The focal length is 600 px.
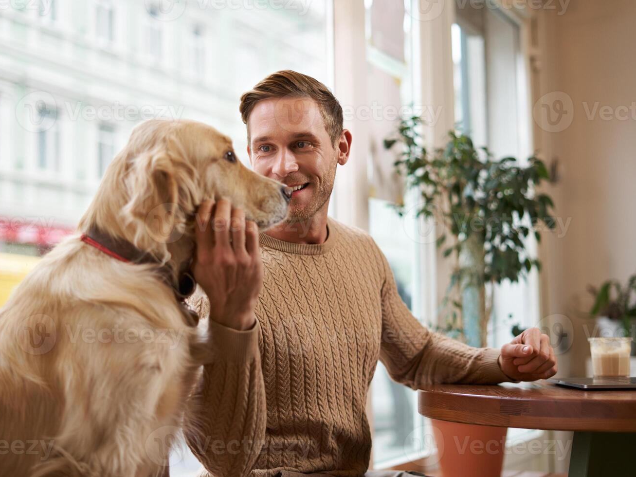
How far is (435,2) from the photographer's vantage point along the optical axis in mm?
3247

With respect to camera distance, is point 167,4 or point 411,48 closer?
point 167,4

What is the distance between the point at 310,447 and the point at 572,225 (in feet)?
11.6

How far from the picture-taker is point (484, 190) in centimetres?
283

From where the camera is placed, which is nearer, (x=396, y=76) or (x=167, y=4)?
(x=167, y=4)

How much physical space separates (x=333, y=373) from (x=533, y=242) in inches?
123

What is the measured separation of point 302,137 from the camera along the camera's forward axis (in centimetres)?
148

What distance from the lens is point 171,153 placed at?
0.97 m

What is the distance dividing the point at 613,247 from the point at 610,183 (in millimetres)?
439

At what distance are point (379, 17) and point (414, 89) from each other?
1.60ft

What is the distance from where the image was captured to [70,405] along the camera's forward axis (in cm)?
82

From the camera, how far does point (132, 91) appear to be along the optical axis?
2.02m

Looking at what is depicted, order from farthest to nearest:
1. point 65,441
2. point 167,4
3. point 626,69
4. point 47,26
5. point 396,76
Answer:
point 626,69 > point 396,76 > point 167,4 > point 47,26 > point 65,441

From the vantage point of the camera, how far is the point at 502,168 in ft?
9.30

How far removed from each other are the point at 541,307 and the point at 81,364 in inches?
149

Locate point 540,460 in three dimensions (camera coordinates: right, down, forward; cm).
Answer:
(149, 148, 395)

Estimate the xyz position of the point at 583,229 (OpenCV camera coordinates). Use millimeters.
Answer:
(1888, -68, 4217)

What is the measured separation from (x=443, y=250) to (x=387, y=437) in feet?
3.28

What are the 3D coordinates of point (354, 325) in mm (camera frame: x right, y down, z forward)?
(90, 213, 1463)

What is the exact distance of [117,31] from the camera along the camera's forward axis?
200 cm

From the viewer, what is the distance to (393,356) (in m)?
1.61

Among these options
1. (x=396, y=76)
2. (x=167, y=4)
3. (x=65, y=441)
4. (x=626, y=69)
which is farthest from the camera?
(x=626, y=69)
